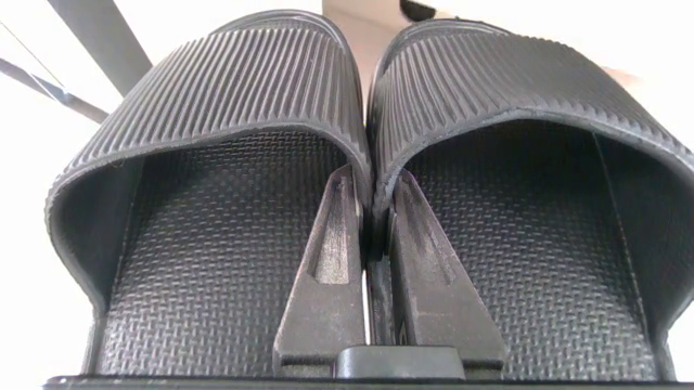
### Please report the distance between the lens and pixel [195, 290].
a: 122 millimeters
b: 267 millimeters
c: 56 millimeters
a

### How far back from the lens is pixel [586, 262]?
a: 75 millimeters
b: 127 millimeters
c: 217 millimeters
b

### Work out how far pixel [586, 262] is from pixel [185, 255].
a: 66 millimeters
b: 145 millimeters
b

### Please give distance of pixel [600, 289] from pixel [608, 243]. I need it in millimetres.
17 millimeters

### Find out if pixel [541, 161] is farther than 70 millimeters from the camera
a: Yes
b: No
a

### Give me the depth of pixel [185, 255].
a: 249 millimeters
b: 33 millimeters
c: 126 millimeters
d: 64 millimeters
c

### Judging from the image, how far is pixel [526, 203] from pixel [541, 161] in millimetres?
17 millimeters

